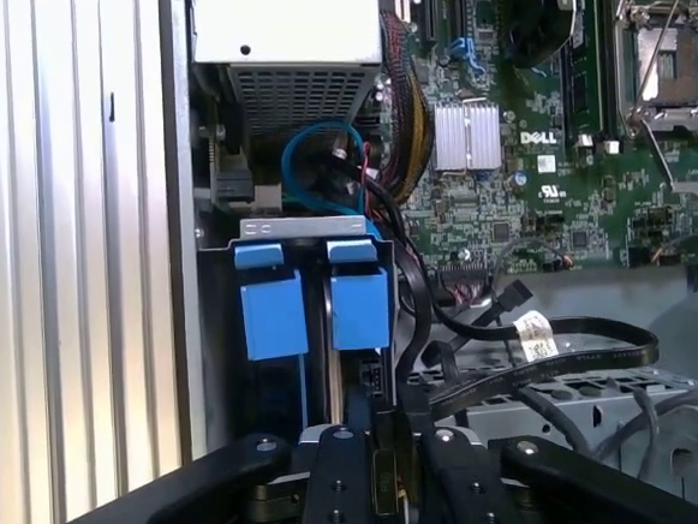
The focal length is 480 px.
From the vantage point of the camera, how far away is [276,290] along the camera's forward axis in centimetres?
16.4

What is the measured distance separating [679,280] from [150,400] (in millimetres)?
386

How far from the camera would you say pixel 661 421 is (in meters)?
0.215

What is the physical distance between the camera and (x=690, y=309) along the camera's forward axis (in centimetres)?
26.9

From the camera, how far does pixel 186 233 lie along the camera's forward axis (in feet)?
0.485

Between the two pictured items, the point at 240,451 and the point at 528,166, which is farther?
the point at 528,166

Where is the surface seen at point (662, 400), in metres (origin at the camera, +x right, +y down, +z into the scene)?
(0.159, 0.070, 0.240)

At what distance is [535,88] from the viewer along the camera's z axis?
0.320 meters

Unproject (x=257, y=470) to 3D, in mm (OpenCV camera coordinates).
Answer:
(-19, 44, 100)

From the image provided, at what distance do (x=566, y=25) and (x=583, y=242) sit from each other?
0.144 meters

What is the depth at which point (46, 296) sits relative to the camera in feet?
0.979

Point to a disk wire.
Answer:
(415, 326)

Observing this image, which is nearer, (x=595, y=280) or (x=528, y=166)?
(x=528, y=166)

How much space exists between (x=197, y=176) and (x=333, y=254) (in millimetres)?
53

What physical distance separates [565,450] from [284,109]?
0.162 m

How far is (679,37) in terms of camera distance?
0.335 m

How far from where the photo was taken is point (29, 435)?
298 millimetres

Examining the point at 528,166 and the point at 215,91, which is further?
the point at 528,166
